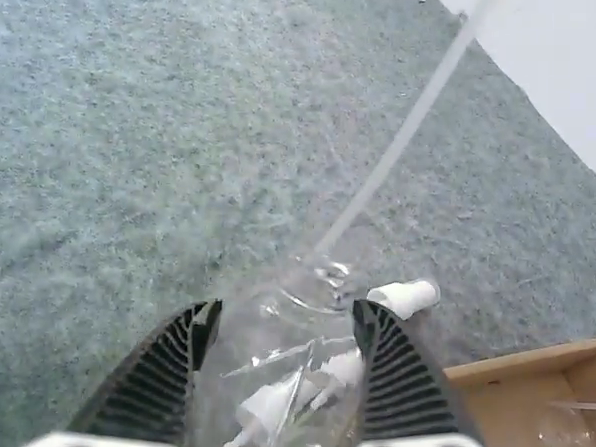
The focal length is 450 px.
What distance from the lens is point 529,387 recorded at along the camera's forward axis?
261mm

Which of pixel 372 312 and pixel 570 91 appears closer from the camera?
pixel 372 312

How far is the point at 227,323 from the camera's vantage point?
0.231 meters

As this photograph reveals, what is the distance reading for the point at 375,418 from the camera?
90 millimetres

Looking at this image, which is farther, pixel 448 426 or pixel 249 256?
pixel 249 256

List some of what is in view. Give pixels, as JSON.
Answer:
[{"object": "clear bottle", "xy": [278, 375]}]

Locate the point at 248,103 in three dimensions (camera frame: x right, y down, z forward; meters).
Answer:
(-0.034, -0.082, 0.308)

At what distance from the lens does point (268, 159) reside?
0.947 ft

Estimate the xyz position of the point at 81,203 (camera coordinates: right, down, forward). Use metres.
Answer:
(-0.114, -0.011, 0.241)

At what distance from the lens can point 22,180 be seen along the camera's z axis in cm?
23.8

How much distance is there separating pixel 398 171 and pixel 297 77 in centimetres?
10.2

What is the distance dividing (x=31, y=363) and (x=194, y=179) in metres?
0.123

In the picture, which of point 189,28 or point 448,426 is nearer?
point 448,426

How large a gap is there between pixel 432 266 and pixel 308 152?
109 millimetres

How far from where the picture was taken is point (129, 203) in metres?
0.248

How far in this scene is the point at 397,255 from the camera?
28.0cm

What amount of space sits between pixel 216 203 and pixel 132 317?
7.8 centimetres

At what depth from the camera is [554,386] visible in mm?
266
